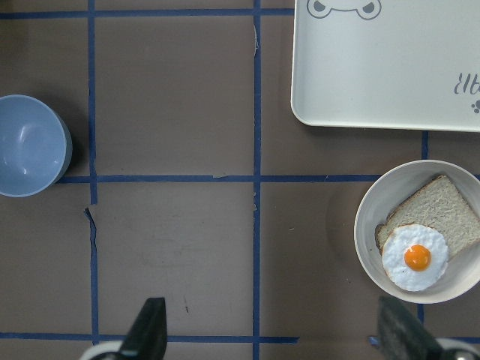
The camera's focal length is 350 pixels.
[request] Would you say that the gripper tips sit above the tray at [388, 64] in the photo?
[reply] no
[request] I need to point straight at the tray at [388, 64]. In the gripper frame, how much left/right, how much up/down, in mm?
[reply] right: 193 mm, up: 185 mm
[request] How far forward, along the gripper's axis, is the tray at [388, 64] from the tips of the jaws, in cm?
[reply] 35.8 cm
